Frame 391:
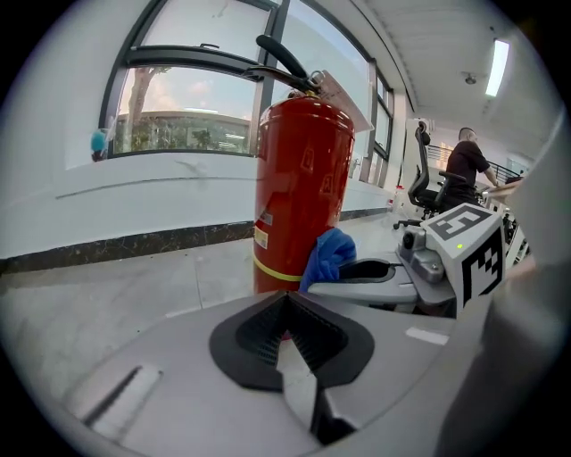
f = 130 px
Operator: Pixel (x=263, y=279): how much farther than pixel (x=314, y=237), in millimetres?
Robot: Roughly 39 mm.
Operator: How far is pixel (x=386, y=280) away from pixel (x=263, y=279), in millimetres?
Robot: roughly 157 mm
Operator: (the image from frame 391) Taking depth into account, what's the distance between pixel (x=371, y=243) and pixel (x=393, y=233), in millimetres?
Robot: Close to 496 mm.
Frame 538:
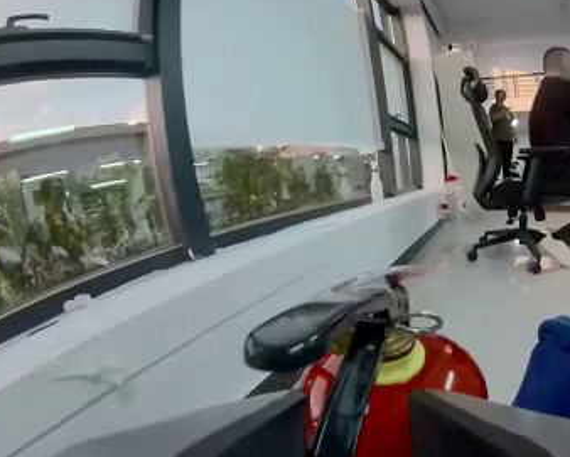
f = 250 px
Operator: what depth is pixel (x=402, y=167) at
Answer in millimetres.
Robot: It's about 2437 mm away.
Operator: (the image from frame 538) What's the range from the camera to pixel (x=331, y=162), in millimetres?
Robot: I'd say 1481 mm.
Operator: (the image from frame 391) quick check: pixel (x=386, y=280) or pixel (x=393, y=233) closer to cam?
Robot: Pixel (x=386, y=280), by the look of it.
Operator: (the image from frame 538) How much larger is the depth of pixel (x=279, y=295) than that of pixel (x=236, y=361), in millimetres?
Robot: I'd say 112 mm.
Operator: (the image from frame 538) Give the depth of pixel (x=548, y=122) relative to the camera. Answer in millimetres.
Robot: Estimated at 823 mm.
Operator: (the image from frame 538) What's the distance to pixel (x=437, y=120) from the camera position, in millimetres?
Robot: It's 2365 mm away.
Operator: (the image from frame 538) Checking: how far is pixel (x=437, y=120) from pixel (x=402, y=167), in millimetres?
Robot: They're about 698 mm apart.
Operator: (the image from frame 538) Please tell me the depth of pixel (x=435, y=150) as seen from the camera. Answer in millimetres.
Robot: About 2430 mm from the camera.
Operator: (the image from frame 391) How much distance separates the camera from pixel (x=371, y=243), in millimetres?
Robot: It's roughly 774 mm from the lens.
